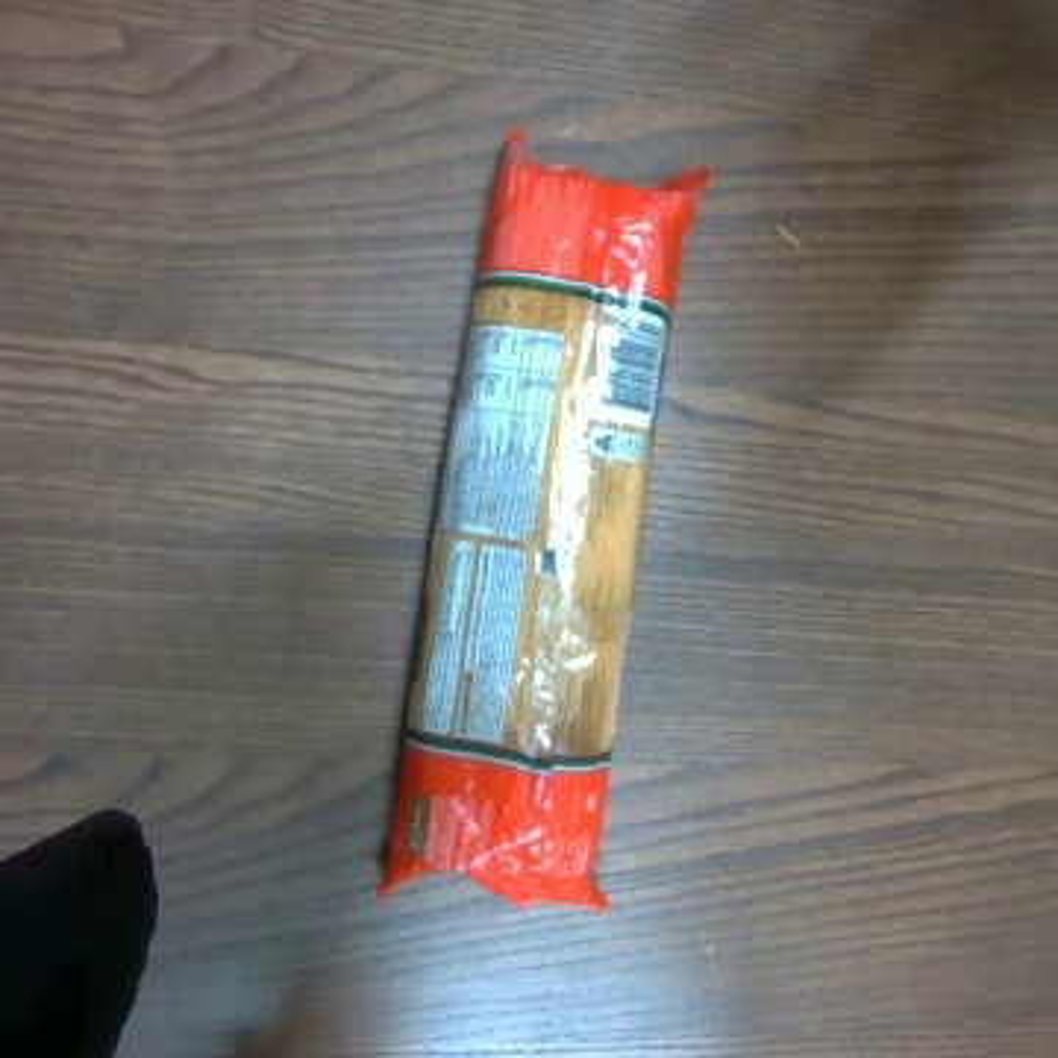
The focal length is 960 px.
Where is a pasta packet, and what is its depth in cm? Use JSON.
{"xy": [501, 806], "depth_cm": 36.0}
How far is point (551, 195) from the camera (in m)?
0.364
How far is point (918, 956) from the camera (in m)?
0.433
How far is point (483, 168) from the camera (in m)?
0.394
